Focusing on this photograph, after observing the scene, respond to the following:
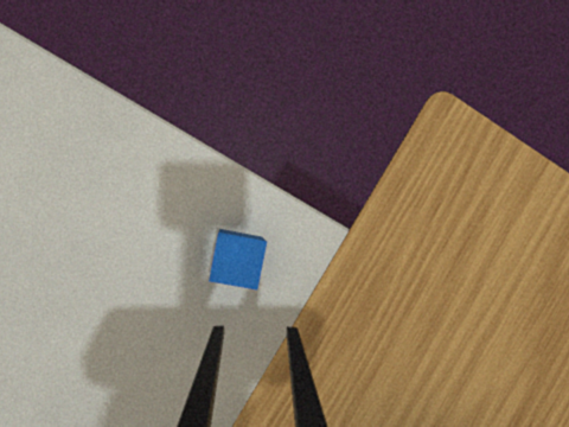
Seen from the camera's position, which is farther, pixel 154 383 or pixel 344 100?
pixel 344 100

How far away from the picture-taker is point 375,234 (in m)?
0.231

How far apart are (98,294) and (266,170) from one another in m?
0.748

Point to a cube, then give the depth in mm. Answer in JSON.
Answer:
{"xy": [237, 259], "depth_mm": 190}

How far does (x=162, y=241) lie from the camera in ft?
0.690

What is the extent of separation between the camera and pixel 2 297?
0.196 metres

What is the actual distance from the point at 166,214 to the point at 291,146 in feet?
2.486

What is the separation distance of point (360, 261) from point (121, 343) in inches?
6.38

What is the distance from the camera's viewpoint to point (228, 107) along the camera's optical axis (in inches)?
35.79

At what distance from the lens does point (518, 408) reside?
9.91 inches

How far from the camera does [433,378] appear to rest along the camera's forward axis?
241mm

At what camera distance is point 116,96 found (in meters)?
0.203

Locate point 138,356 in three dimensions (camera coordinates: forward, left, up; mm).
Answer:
(210, 93, -90)

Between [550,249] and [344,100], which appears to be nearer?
[550,249]

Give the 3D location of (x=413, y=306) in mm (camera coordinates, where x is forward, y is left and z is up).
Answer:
(237, -85, -62)

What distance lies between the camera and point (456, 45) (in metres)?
1.007

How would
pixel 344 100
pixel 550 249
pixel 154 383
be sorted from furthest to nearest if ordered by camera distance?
pixel 344 100 → pixel 550 249 → pixel 154 383

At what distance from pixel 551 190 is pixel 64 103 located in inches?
12.75
